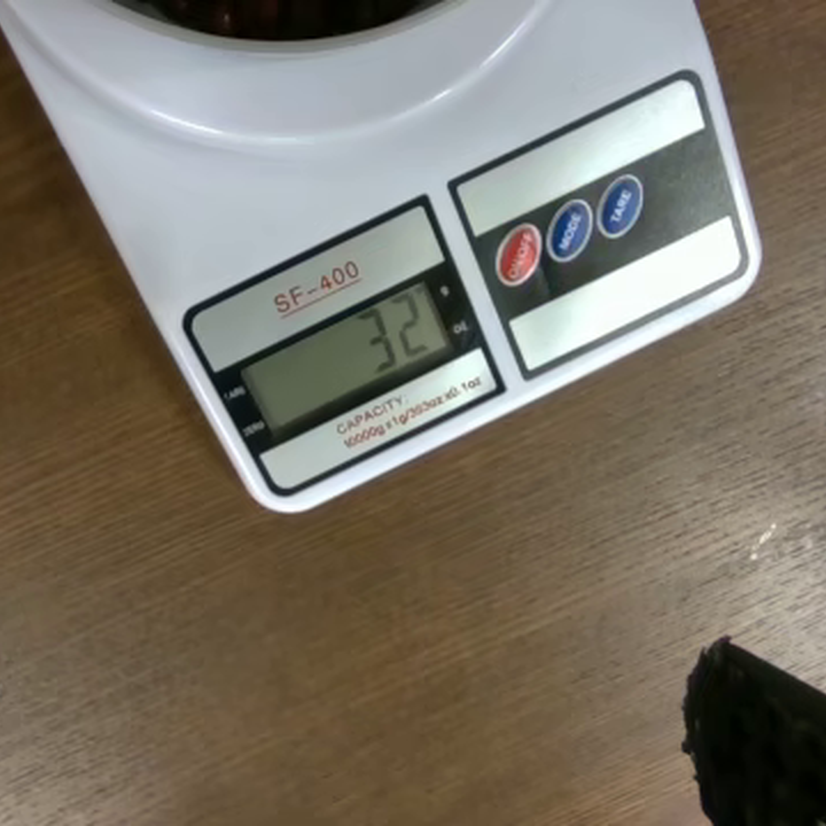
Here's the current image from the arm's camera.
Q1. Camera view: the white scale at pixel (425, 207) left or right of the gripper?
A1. Right.

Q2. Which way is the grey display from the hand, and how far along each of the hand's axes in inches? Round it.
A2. Right by 0 inches, up by 0 inches, forward by 4 inches.

